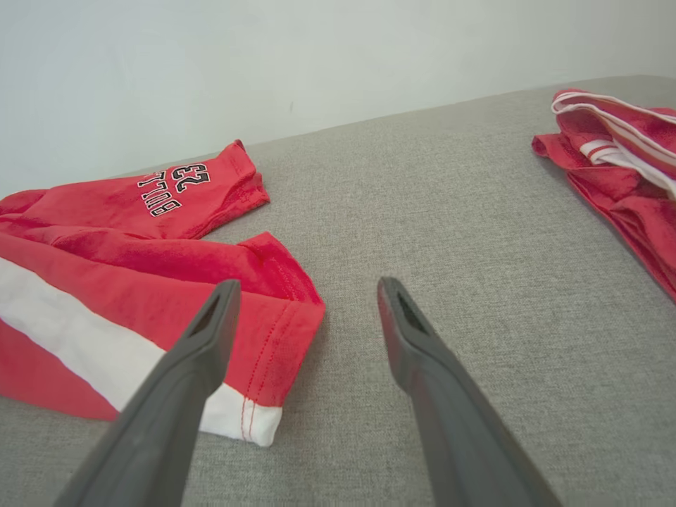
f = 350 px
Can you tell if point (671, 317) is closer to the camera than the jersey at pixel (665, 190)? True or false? True
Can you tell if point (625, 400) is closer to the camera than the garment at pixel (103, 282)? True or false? True
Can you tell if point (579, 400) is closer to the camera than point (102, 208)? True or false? True
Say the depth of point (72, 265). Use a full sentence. The depth of point (72, 265) is 8 in.
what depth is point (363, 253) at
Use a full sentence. From the lens, point (363, 253) is about 8 in away.
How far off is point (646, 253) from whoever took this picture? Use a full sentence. From the viewpoint of this photo, point (646, 253) is 7 in away.
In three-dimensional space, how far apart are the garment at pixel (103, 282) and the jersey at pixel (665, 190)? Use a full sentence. The actual distance between the garment at pixel (103, 282) and the jersey at pixel (665, 190) is close to 12 in.
